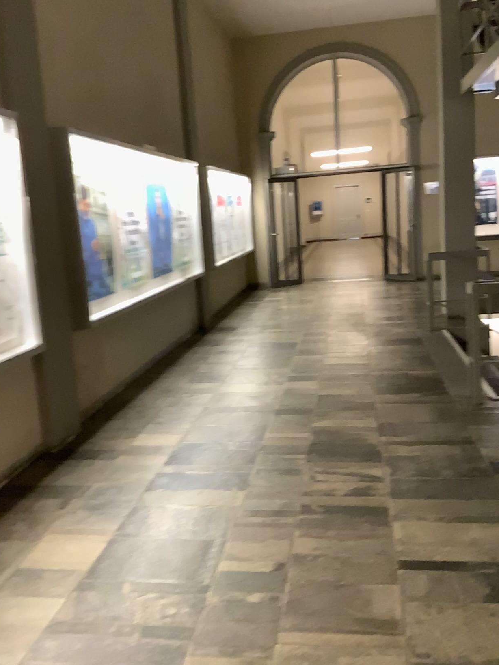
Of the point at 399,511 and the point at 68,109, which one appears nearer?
the point at 399,511

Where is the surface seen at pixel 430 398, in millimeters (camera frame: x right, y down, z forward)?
(1343, 492, 4900)

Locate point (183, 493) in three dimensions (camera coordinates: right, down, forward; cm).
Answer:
(-37, 89, 366)

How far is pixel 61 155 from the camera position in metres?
4.45

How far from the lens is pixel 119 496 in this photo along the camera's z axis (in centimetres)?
367

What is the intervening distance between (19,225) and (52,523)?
72.4 inches

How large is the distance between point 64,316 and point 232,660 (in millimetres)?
2812

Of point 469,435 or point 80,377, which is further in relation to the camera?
point 80,377

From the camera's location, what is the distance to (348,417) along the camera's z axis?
4704mm

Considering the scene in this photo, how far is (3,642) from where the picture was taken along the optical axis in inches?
96.2

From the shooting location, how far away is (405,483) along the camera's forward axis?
3.57 m

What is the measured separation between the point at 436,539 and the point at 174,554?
1187 mm

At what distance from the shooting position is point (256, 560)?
9.53ft

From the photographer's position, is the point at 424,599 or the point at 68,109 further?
the point at 68,109

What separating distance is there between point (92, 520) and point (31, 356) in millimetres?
1314

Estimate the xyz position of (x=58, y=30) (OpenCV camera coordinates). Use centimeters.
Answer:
(-134, -212, 447)

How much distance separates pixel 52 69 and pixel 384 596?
3881mm

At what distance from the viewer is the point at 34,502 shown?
3.69m

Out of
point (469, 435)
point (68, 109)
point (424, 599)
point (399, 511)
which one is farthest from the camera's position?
point (68, 109)

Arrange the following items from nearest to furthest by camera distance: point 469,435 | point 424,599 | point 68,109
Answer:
point 424,599
point 469,435
point 68,109

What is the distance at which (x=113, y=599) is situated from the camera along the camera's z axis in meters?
2.67

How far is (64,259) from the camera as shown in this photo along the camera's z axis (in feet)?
14.7

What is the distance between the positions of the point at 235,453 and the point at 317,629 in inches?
72.2
